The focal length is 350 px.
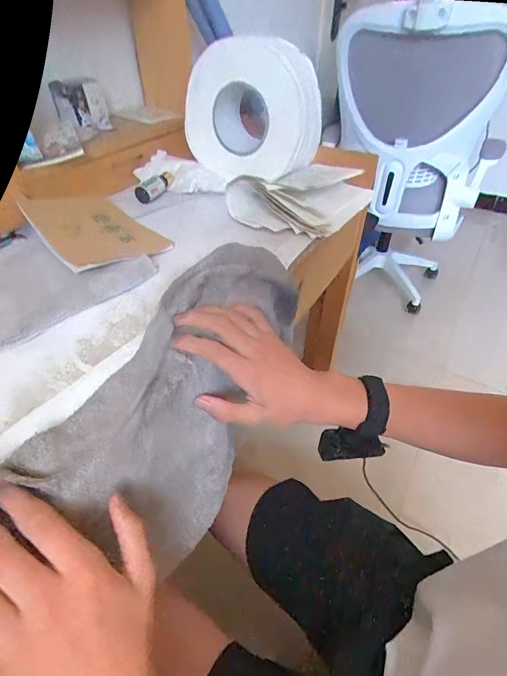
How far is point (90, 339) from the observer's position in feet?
1.131

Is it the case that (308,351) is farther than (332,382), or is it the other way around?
(308,351)

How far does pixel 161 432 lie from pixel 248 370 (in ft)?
0.312

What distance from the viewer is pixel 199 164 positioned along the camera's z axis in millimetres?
618

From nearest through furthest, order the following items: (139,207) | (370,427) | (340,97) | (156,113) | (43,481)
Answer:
1. (43,481)
2. (370,427)
3. (139,207)
4. (156,113)
5. (340,97)

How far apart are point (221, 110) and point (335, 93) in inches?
27.95

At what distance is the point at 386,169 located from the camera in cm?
113.0

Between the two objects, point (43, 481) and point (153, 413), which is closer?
point (43, 481)

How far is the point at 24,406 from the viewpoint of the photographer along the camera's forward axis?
28.5 cm

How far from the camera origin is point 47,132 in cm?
55.2

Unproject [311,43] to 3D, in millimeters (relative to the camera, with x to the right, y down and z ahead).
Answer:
(200, -1009, 1213)

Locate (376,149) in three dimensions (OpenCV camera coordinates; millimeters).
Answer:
(381, -586, 1097)

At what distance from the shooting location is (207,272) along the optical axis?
0.387 metres

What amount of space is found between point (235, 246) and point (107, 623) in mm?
350

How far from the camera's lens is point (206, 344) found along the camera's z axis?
1.072 ft

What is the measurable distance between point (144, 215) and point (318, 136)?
0.318 m

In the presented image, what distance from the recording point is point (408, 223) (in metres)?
1.191

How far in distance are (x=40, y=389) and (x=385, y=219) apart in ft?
3.865

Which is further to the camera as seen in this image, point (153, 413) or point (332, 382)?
point (332, 382)

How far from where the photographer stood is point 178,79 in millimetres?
650

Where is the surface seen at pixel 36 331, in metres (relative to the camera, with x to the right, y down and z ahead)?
(-0.213, -0.007, 0.347)

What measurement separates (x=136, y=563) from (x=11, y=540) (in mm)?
81

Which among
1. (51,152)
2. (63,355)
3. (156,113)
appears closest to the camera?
(63,355)
